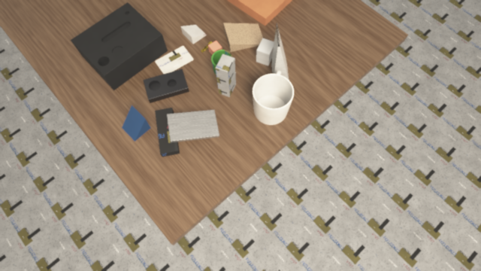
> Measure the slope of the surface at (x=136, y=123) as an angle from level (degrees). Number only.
45
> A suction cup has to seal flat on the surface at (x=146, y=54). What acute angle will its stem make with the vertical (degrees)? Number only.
90
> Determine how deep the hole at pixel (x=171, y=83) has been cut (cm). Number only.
1.1
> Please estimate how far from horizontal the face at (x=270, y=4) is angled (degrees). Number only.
0
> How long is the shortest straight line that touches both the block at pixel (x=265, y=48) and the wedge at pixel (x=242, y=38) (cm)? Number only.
1.5
